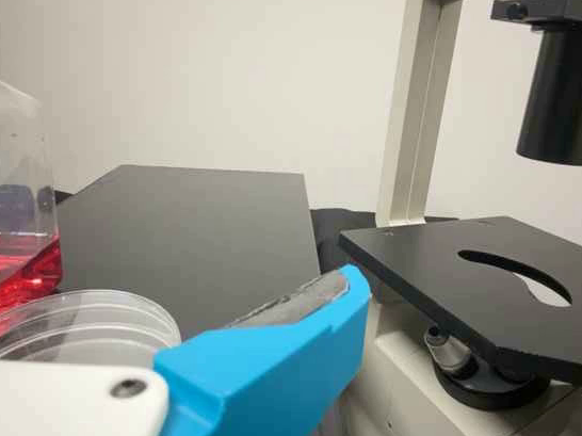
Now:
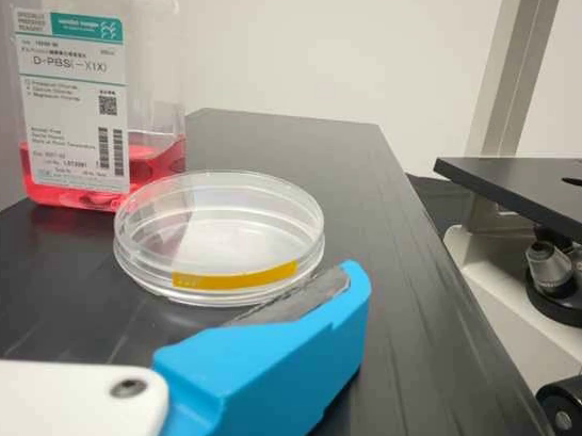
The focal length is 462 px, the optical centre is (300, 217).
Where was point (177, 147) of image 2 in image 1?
[45, 253]
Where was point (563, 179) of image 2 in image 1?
[461, 253]
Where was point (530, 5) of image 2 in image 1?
[421, 77]
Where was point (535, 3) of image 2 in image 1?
[426, 74]
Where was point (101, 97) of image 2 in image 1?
out of view
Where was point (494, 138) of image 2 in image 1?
[400, 202]
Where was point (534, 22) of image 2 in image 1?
[427, 92]
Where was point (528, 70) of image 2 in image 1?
[426, 137]
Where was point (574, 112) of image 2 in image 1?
[499, 143]
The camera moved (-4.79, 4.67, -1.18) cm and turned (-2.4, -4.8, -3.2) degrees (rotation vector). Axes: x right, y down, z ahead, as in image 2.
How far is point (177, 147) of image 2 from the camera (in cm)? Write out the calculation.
In image 1: (45, 253)
Lens distortion: small
Corrected for the turn = (45, 253) rotated by (2.4, 4.8, 3.2) degrees = (93, 220)
Parallax in x = 93 − 177 = -84 px
Pixels from centre = 93 − 300 = -207 px
Depth = (focal length × move right − pixels from centre × move ahead) ÷ parallax = (462 × (-4.79) − (-207) × (-1.18)) ÷ (-84) = (-2212.98 − 244.26) ÷ (-84) = -2457.24 ÷ (-84) = 29.3 cm
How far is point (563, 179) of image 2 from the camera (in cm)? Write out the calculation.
In image 1: (461, 253)
Lens distortion: small
Corrected for the turn = (461, 253) rotated by (2.4, 4.8, 3.2) degrees = (503, 245)
Parallax in y = 245 − 179 = 66 px
Pixels from centre = 245 − 217 = 28 px
Depth = (focal length × move down − pixels from centre × move ahead) ÷ parallax = (462 × 4.67 − 28 × (-1.18)) ÷ 66 = (2157.54 − (-33.04)) ÷ 66 = 2190.58 ÷ 66 = 33.2 cm
